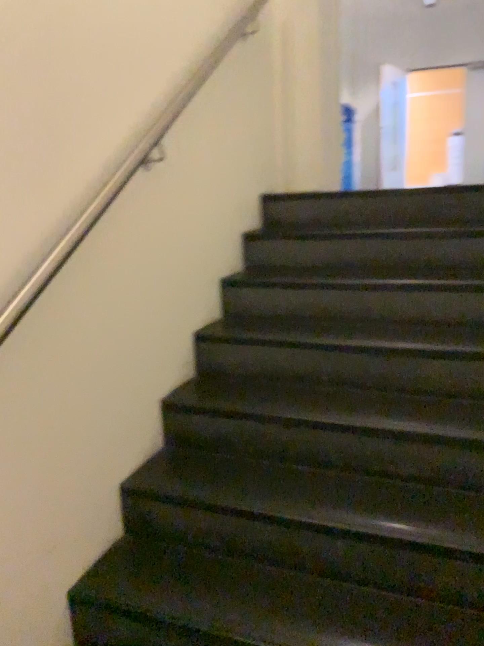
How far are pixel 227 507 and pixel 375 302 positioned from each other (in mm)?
974

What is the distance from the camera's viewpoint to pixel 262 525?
4.92ft

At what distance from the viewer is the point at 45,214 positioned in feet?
4.38

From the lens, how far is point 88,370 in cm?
151

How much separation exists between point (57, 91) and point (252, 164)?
1515 mm

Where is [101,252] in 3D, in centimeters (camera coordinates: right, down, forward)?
(-40, -18, 155)

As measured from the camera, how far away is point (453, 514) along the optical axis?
1.44m

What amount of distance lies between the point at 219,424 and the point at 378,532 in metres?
0.63

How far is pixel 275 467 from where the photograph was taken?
1696 mm

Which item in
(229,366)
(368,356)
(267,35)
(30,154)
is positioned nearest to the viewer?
(30,154)

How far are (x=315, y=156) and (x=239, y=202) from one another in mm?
539

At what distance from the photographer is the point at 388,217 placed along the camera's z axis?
2471 mm

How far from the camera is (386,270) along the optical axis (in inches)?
89.0

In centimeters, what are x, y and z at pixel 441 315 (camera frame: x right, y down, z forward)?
(72, 0, 196)

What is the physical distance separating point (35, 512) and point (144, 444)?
533 millimetres

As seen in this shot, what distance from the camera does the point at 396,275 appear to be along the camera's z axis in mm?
2219

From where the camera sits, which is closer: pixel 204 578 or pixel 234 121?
pixel 204 578

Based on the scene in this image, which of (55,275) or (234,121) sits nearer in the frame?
(55,275)

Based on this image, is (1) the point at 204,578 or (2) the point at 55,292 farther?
(1) the point at 204,578

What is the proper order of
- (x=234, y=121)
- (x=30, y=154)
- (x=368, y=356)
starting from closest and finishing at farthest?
(x=30, y=154) → (x=368, y=356) → (x=234, y=121)

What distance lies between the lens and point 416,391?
1.77 metres

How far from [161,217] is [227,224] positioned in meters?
0.63

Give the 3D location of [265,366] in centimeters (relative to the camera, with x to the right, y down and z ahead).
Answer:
(9, 18, 198)
